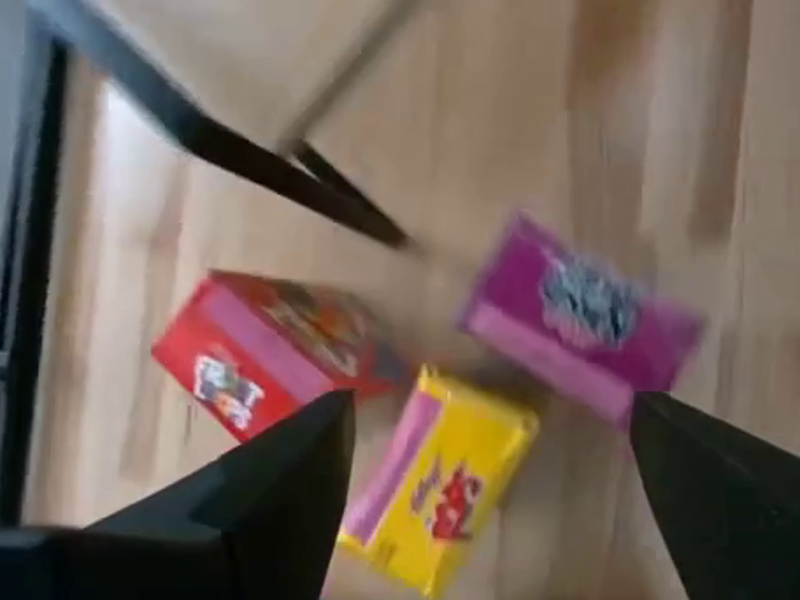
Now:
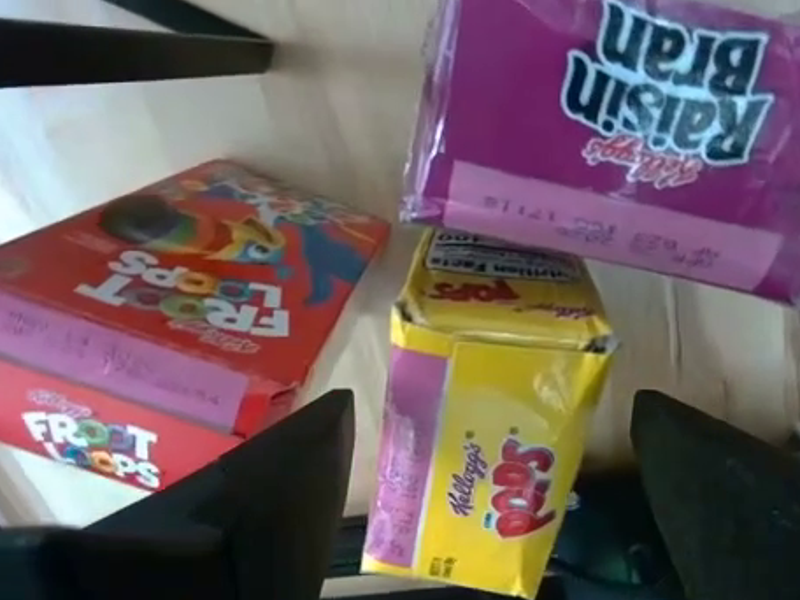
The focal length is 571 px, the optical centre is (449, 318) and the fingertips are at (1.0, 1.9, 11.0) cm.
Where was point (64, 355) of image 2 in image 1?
[243, 332]
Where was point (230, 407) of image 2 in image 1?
[312, 394]
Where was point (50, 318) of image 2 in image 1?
[247, 311]
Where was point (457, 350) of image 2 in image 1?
[449, 399]
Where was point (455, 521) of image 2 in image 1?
[408, 516]
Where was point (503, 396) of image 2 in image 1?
[466, 435]
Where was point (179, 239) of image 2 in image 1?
[312, 312]
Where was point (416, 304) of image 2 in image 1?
[436, 367]
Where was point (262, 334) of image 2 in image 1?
[342, 370]
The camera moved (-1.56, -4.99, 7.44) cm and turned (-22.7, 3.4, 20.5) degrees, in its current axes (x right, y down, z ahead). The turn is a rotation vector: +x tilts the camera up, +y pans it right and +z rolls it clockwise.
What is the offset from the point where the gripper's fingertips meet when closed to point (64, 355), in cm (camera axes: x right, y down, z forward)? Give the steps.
Match in image 1: (243, 332)
Lens distortion: small
With the camera's turn undone = (243, 332) rotated by (22.7, -3.4, -20.5) degrees = (171, 184)
Disparity in y = 184 - 355 = -171 px
Pixels from centre = 184 - 318 = -134 px
Depth = (focal length * move down - pixels from centre * move ahead) / disparity = (571 * (-4.99) - (-134) * 7.44) / (-171) = (-2849.29 - (-996.96)) / (-171) = -1852.33 / (-171) = 10.8 cm
Right of the camera = (x - centre x) * depth / focal length = (64 - 449) * 10.8 / 571 = -7.3 cm
Down from the camera = (y - centre y) * depth / focal length = (355 - 318) * 10.8 / 571 = 0.7 cm
From the fingertips = (right, down, depth) - fingertips = (-7.3, 0.7, 10.8) - (1.0, 1.9, 11.0) = (-8.3, -1.2, -0.2) cm
Between the fingers? no
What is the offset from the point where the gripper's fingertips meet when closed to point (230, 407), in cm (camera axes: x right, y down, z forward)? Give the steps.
Match in image 1: (312, 394)
Lens distortion: small
With the camera's turn undone = (312, 394) rotated by (22.7, -3.4, -20.5) degrees = (270, 220)
Disparity in y = 220 - 407 = -187 px
Pixels from centre = 220 - 318 = -98 px
Depth = (focal length * move down - pixels from centre * move ahead) / disparity = (571 * (-4.99) - (-98) * 7.44) / (-187) = (-2849.29 - (-729.12)) / (-187) = -2120.17 / (-187) = 11.3 cm
Right of the camera = (x - centre x) * depth / focal length = (230 - 449) * 11.3 / 571 = -4.3 cm
Down from the camera = (y - centre y) * depth / focal length = (407 - 318) * 11.3 / 571 = 1.8 cm
From the fingertips = (right, down, depth) - fingertips = (-4.3, 1.8, 11.3) - (1.0, 1.9, 11.0) = (-5.3, -0.1, 0.3) cm
Between the fingers? no
